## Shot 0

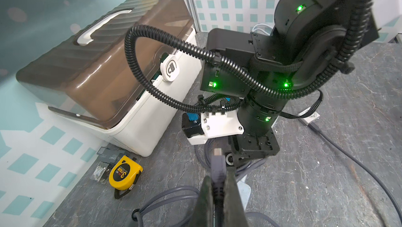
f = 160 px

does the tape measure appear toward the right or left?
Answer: left
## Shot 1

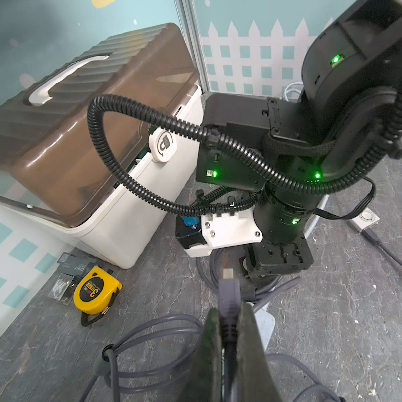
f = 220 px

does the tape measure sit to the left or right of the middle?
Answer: left
